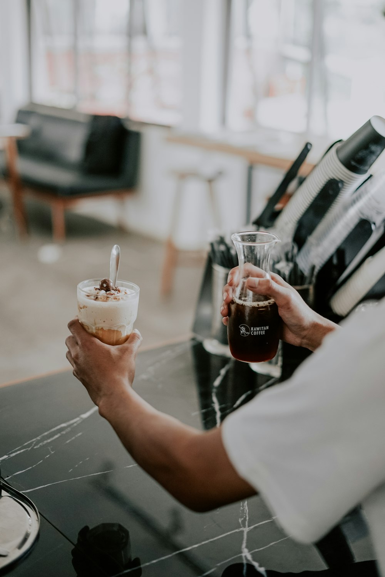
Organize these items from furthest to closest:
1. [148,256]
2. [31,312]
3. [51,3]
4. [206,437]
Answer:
[51,3], [148,256], [31,312], [206,437]

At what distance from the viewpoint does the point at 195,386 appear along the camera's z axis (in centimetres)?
129

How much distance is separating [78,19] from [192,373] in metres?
5.84

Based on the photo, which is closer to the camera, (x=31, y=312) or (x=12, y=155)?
(x=31, y=312)

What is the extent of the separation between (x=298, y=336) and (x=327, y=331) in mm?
53

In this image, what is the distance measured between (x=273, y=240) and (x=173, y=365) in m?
0.48

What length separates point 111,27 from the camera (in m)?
5.87

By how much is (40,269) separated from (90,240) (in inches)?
37.9

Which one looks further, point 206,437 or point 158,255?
point 158,255

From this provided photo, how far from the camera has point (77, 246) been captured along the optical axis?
520 centimetres

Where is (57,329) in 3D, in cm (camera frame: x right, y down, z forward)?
(-77, 24, 345)

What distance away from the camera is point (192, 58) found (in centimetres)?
487

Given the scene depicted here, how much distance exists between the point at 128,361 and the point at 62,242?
14.9ft

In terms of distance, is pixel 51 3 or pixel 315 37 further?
pixel 51 3

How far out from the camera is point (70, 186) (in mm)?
5145

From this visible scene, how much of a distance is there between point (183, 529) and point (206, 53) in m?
4.53

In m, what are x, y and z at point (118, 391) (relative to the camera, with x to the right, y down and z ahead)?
(-0.10, 0.14, 0.81)

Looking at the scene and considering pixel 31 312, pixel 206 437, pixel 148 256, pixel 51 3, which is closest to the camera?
pixel 206 437

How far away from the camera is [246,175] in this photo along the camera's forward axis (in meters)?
4.60

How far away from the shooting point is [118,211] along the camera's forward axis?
593cm

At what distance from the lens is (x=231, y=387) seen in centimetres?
128

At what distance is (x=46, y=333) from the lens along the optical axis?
3410 millimetres

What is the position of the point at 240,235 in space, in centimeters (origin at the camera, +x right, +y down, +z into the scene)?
(8, -9, 106)
